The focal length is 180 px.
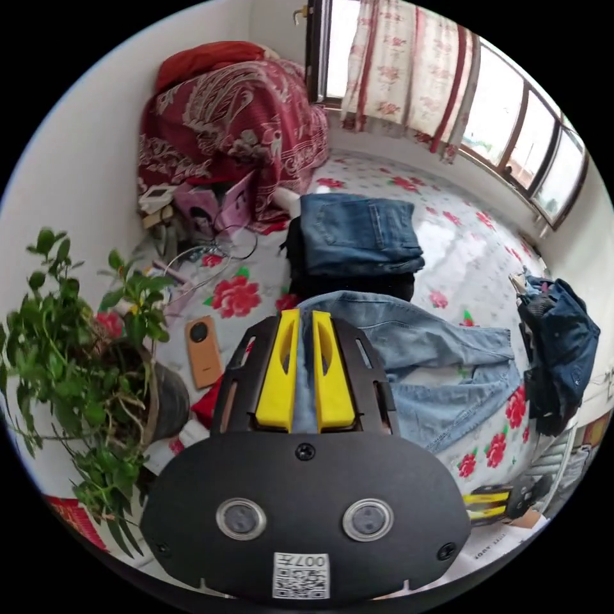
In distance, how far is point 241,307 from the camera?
483 mm

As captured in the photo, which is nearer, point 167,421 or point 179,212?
point 167,421

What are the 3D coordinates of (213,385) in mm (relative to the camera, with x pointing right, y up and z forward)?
(-231, -176, 377)

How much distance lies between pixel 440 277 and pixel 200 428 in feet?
2.940

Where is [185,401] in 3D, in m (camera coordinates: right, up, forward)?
(-0.287, -0.205, 0.328)

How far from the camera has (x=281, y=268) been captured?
54.9 cm

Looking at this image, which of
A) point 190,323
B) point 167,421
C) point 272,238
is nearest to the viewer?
point 167,421

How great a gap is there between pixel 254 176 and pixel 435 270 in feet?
2.558

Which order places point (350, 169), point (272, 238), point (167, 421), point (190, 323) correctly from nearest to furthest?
1. point (167, 421)
2. point (190, 323)
3. point (272, 238)
4. point (350, 169)

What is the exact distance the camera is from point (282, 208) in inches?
25.75

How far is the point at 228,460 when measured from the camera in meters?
0.041

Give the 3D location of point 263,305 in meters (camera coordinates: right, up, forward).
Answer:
(-0.125, 0.020, 0.486)

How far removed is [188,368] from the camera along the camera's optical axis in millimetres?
394

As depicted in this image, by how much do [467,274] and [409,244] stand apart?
1.634ft

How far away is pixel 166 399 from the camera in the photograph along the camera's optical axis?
0.830 ft

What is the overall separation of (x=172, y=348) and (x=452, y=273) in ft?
3.394

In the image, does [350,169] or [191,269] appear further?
[350,169]

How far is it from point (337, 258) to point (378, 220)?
0.530ft

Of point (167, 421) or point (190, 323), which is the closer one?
point (167, 421)

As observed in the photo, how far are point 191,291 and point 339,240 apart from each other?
454 mm

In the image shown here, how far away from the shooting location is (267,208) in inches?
25.40

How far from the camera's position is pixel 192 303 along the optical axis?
0.483 m

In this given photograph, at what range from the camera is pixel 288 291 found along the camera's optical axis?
0.497m
